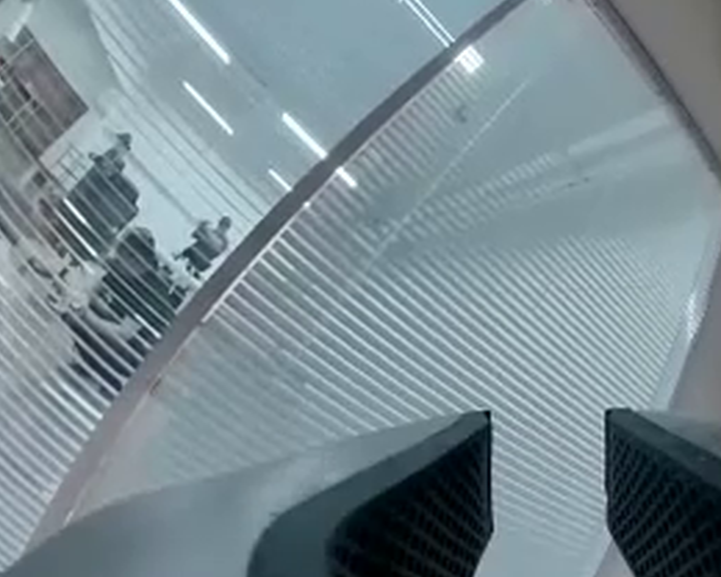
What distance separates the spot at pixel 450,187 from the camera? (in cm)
Depth: 74.7 centimetres.
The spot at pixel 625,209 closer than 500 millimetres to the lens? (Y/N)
N.
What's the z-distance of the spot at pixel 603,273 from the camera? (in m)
It's about 0.848 metres away.
